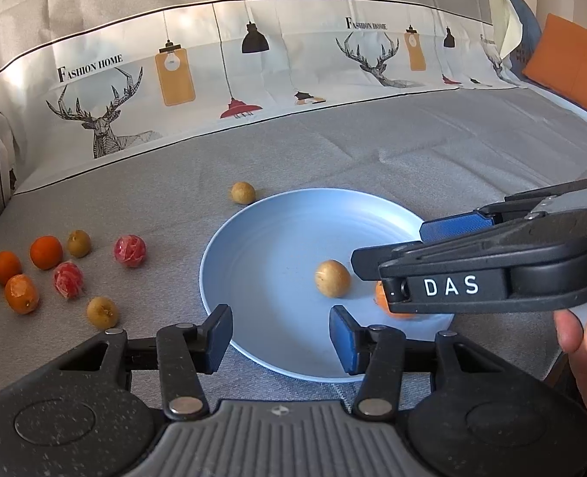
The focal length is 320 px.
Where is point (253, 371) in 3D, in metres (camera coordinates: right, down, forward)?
(-0.026, 0.087, 0.197)

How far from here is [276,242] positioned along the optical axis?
288mm

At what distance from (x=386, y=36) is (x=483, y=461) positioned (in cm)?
84.1

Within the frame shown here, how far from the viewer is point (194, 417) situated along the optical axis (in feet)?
0.188

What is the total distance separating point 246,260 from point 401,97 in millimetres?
544

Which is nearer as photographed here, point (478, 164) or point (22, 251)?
point (22, 251)

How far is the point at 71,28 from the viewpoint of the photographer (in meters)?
0.377

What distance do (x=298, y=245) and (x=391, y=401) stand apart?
0.743ft

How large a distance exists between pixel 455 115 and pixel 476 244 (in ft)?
1.911

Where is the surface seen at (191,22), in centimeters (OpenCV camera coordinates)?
(-18.6, -40.1, 47.8)

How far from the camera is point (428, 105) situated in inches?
22.94

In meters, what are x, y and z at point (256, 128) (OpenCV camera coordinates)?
(-0.058, -0.176, 0.495)

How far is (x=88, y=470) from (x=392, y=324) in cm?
21.2

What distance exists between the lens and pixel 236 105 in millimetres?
559

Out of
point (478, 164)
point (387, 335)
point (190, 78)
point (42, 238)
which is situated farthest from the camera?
point (190, 78)

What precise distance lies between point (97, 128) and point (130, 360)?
21.17 inches

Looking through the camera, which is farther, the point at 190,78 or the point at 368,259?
the point at 190,78

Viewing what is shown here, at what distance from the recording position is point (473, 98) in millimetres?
657

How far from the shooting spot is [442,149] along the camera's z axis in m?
0.435

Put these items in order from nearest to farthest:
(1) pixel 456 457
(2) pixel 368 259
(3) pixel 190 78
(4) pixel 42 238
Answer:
(1) pixel 456 457
(2) pixel 368 259
(4) pixel 42 238
(3) pixel 190 78

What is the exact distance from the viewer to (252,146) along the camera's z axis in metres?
0.445

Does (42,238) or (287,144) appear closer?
(42,238)

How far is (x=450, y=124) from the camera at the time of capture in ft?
1.678
